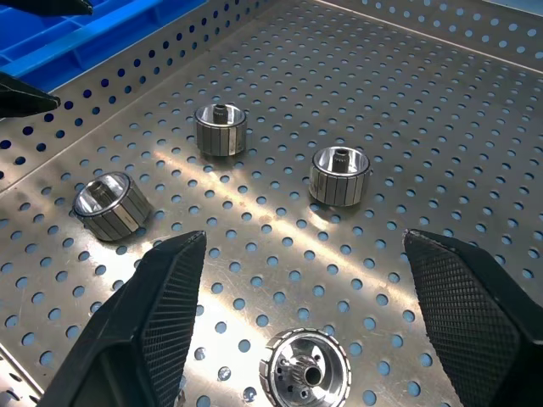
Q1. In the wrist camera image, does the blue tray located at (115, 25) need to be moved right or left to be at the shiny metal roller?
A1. Right

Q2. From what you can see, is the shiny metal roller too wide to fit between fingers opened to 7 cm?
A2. No

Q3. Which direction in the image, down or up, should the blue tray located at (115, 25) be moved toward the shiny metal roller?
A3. Down

